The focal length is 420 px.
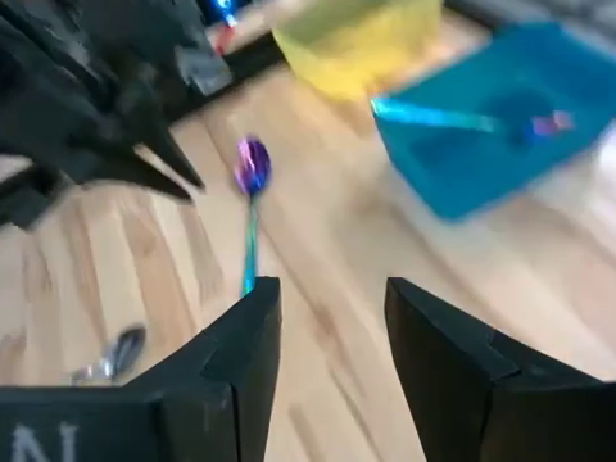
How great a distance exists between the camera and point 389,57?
19.48 inches

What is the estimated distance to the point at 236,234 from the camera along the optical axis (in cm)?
43.3

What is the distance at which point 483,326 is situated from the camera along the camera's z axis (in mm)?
80

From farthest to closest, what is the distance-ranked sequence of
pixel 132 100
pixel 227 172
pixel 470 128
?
pixel 227 172 > pixel 470 128 > pixel 132 100

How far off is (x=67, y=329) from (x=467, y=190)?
40.8cm

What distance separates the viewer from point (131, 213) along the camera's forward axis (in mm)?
496

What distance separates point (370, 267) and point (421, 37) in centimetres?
30.3

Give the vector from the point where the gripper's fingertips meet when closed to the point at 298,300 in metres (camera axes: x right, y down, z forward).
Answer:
(-0.018, 0.044, 0.262)

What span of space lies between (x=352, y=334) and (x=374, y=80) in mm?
317

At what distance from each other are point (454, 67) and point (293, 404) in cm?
33.0

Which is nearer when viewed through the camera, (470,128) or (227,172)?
(470,128)

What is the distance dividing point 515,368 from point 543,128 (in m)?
0.375

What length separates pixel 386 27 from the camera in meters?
0.464

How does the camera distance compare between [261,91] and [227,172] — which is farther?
[261,91]

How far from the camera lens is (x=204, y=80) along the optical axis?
56.2 cm

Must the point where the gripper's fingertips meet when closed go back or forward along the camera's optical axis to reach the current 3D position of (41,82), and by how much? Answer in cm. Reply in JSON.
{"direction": "forward", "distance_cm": 10.6}

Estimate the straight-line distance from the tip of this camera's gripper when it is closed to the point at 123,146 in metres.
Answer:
0.242

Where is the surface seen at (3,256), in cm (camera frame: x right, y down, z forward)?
(-38.7, 3.2, 52.2)

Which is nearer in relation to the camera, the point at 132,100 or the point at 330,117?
the point at 132,100

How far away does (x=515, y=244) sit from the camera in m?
0.345

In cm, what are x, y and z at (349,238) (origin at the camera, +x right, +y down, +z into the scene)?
(3.9, 0.6, 39.2)

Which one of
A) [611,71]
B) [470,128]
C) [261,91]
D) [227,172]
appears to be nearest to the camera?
[611,71]

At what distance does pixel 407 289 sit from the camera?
3.93 inches

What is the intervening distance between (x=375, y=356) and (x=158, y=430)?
1.011ft

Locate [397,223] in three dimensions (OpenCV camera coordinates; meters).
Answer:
(0.082, -0.007, 0.386)

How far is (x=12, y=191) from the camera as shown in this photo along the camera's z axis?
1.936 feet

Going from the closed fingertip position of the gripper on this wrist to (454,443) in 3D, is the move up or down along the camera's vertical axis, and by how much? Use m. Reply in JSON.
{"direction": "down", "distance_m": 0.020}
